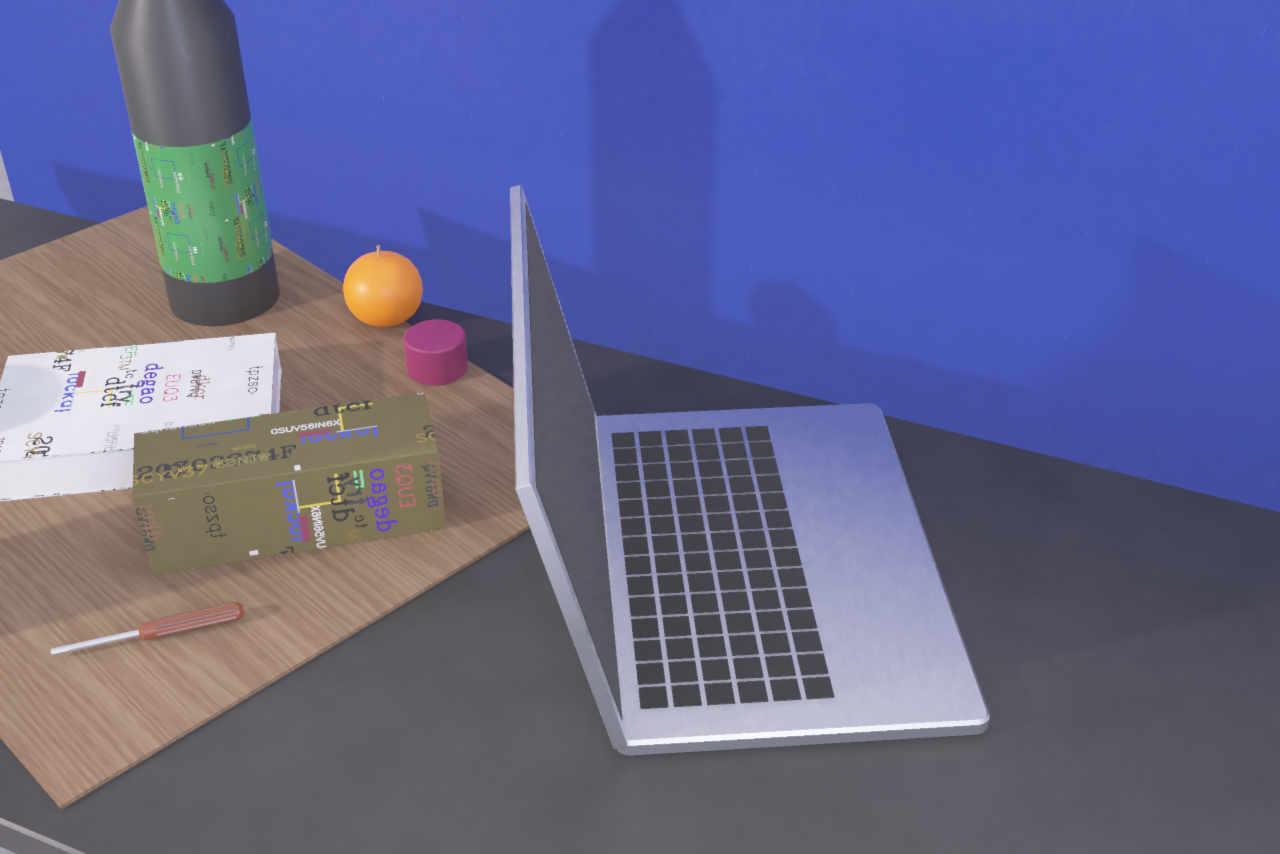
(1) What's the range from the camera to the cylinder located at x=435, y=352? In cm, please. Digits only.
Solution: 111.5
(2) Find the depth of point x=805, y=443. In cm, please. Digits only.
Solution: 106.0
(3) When you look at this picture and think about how far things are from the camera, which would you say is nearer, point x=1183, y=416 or the laptop located at x=730, y=559?
Solution: laptop located at x=730, y=559
(4) Estimate the distance that separates point x=805, y=443 and the laptop located at x=730, y=559. In cm, please. Digits only.
Solution: 13.7
(5) Depth estimate for the screwdriver located at x=169, y=626, please. In cm, please. Digits only.
Solution: 91.1
(6) Is distance camera to the box located at x=286, y=482 smaller than 200 centimeters?
Solution: yes
(7) Which lies at a shorter distance from the camera: point x=522, y=97 or point x=724, y=430?
Solution: point x=724, y=430
